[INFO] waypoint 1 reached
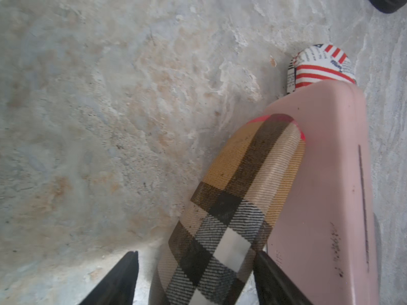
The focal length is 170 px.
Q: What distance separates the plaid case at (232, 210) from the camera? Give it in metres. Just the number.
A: 0.092
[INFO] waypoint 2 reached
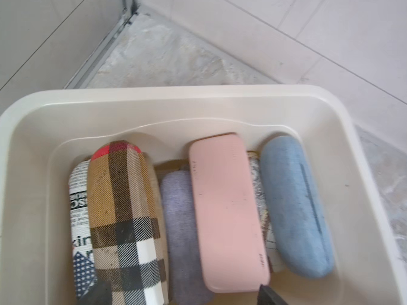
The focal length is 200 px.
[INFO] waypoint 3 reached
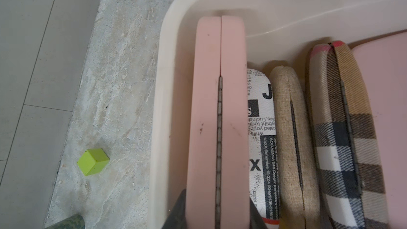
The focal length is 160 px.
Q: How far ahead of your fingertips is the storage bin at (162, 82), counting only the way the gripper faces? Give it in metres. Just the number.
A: 0.036
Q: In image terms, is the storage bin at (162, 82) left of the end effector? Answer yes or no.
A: yes
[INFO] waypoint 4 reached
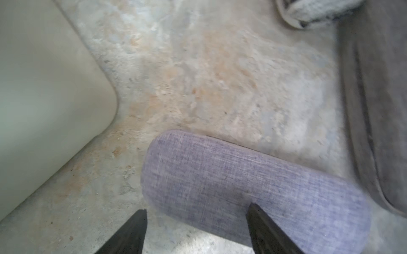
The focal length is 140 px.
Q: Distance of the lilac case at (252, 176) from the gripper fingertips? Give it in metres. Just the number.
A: 0.044
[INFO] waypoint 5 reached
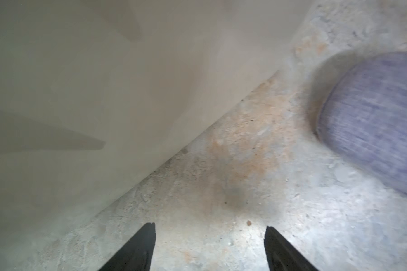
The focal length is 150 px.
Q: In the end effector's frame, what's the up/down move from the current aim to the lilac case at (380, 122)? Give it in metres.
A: 0.061 up
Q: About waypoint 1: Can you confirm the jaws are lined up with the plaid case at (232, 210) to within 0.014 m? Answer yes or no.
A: no
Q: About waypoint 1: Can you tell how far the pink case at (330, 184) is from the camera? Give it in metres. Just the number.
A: 0.108
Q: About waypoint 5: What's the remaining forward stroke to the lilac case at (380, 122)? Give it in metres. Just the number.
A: 0.013
